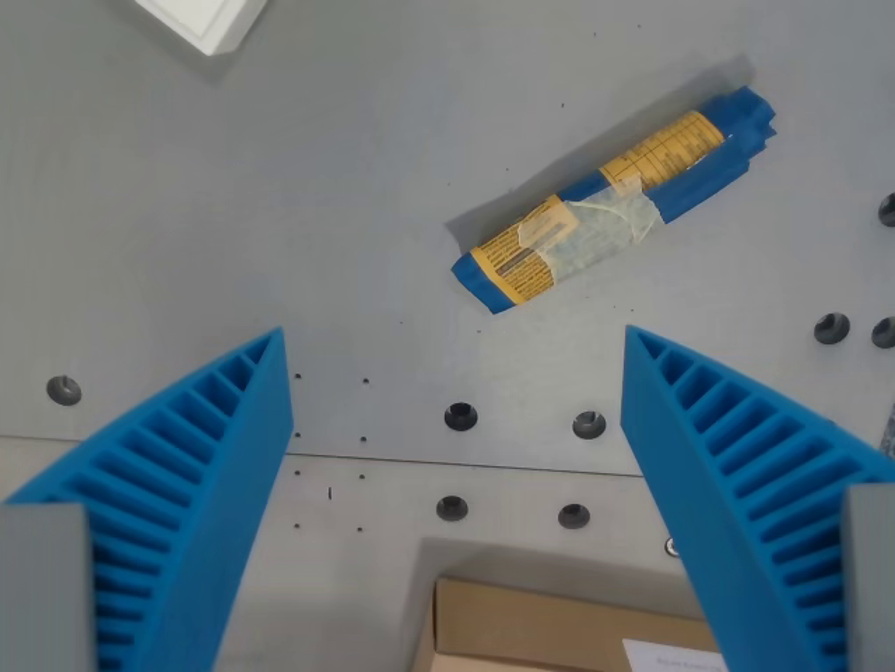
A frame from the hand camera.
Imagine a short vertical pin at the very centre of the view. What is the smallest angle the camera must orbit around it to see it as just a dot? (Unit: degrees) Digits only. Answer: 25
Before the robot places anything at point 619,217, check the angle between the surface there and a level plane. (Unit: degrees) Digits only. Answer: 8
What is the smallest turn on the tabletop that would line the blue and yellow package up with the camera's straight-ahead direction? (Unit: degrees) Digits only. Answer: 58
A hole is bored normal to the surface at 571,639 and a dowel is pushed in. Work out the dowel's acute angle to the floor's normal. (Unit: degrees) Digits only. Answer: 90
